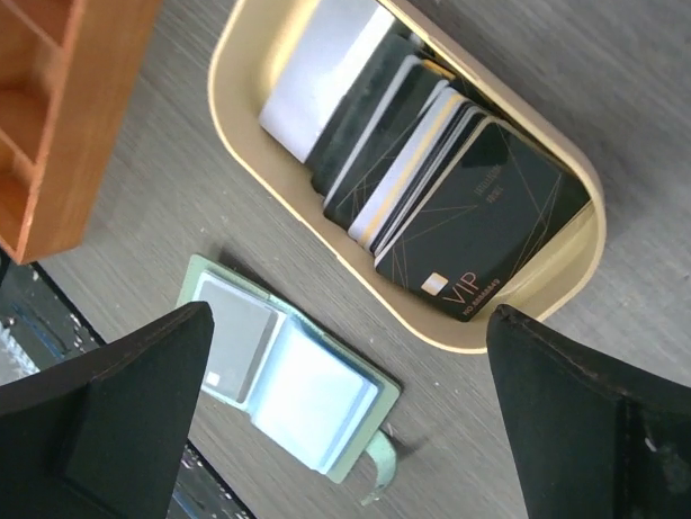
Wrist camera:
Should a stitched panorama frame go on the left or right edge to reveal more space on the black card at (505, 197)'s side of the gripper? Right.
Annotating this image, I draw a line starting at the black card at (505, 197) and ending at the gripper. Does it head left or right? Left.
